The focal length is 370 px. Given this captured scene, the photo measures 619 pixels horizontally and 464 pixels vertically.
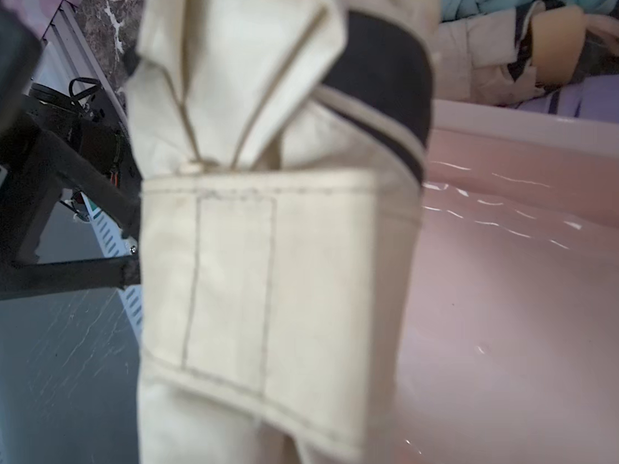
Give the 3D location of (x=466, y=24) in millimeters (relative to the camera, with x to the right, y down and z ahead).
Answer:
(96, -123, 247)

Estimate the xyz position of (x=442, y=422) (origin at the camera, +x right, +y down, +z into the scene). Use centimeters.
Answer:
(8.7, 12.1, 29.5)

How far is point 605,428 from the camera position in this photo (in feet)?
0.86

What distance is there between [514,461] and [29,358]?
23.16 inches

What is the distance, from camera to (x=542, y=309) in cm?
27.6

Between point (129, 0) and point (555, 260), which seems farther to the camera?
point (129, 0)

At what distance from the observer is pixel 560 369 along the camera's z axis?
0.891ft

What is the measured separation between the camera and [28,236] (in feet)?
0.38

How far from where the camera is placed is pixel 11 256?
0.368ft

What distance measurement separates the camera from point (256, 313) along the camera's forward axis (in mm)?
59

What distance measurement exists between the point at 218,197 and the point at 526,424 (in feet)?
0.94

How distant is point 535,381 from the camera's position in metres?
0.28

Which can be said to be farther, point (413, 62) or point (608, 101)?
point (608, 101)

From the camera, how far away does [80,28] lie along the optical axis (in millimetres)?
521

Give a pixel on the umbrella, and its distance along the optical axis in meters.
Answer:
[265,262], 0.058 meters

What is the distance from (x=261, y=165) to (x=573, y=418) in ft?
0.95

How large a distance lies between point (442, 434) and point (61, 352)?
464 millimetres

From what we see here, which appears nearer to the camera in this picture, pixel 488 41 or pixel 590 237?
pixel 488 41
